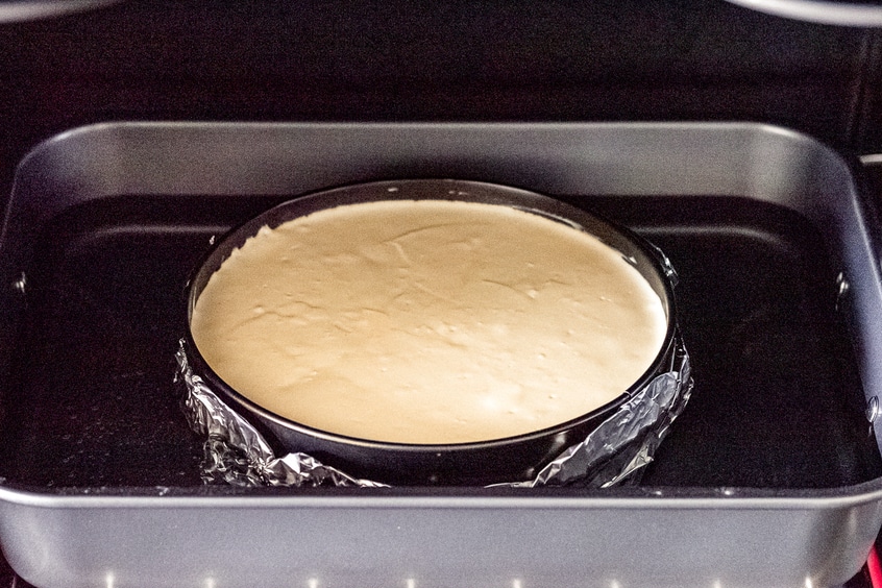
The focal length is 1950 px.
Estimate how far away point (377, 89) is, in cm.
105.0
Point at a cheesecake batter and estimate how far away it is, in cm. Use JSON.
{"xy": [429, 321], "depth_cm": 96.5}
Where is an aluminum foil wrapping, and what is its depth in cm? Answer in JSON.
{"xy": [568, 469], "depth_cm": 87.0}
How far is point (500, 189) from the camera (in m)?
1.021
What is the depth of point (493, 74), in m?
1.043
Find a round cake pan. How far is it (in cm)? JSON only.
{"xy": [439, 457], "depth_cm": 84.3}
